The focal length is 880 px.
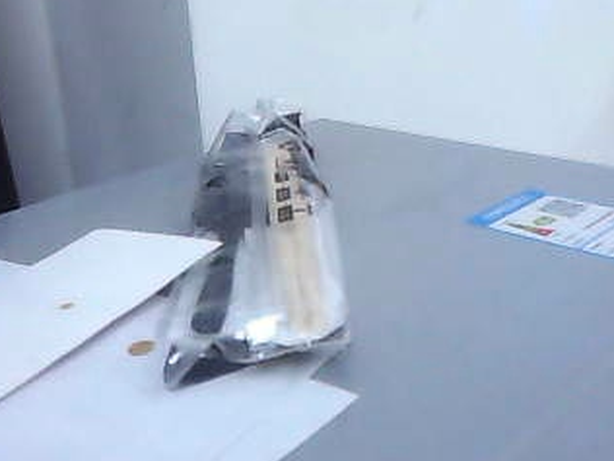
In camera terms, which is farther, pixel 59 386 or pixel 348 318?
pixel 348 318

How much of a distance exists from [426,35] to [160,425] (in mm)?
499

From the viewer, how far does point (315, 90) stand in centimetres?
59.4

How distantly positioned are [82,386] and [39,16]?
1.613ft

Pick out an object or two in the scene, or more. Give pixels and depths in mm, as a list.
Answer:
- plastic-wrapped packet [257,248]: 279 mm
- small blue-edged label [578,226]: 310 mm

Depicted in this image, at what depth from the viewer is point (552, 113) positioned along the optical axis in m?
0.788

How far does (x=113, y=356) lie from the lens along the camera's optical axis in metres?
0.237

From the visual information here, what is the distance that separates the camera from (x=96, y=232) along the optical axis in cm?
30.9

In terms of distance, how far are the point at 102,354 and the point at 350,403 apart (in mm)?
69

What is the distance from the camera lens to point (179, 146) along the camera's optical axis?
0.567m

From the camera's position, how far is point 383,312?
25.8 cm

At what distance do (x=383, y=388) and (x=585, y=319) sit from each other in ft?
0.216

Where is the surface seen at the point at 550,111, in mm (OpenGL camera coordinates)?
(222, 108, -785)

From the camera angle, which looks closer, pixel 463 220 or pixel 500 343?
pixel 500 343

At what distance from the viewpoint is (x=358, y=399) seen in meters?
0.215

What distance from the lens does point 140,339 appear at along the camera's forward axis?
244 millimetres

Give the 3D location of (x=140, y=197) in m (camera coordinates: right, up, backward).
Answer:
(-0.068, 0.014, -0.368)

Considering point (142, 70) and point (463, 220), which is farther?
point (142, 70)
